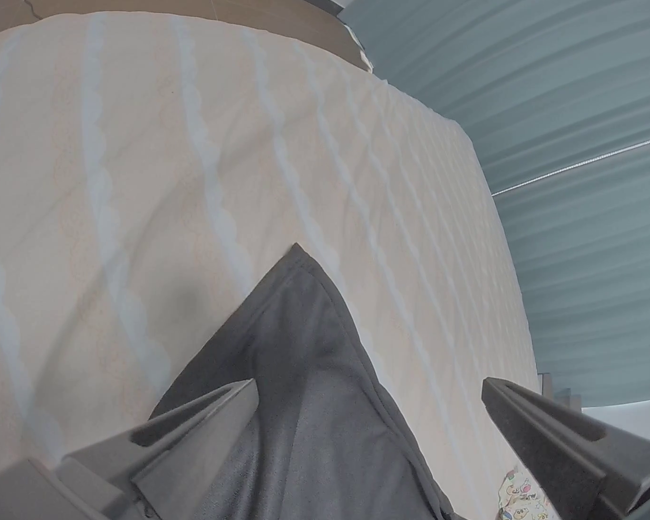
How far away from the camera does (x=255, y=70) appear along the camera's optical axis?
211 mm

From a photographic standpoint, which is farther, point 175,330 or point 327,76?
point 327,76

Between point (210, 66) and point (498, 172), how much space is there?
139.9 centimetres

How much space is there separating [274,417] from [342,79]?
405mm

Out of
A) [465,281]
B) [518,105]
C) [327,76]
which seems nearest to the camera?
[327,76]

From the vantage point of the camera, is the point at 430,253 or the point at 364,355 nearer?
the point at 364,355

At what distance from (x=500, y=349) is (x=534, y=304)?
3.339 feet

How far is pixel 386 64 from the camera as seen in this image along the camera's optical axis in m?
1.304

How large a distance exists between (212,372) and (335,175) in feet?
0.695

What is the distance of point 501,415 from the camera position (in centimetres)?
6.3

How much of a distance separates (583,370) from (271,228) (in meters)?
2.060

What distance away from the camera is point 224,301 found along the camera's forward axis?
0.155 meters

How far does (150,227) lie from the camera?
0.442ft

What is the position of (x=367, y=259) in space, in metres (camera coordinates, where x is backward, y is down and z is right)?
(-0.254, -0.001, 0.044)

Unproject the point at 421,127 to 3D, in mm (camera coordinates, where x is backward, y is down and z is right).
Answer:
(-490, -305, 210)

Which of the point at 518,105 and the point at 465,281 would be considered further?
the point at 518,105

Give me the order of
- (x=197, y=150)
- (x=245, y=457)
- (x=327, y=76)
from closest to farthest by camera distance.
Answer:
(x=245, y=457) < (x=197, y=150) < (x=327, y=76)

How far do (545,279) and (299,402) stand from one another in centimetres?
154.9

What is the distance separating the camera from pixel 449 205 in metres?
0.472

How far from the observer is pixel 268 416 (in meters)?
0.141

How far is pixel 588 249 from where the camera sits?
833 millimetres

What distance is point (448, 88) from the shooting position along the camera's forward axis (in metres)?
1.112

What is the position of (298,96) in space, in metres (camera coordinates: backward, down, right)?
(-0.244, -0.179, -0.034)
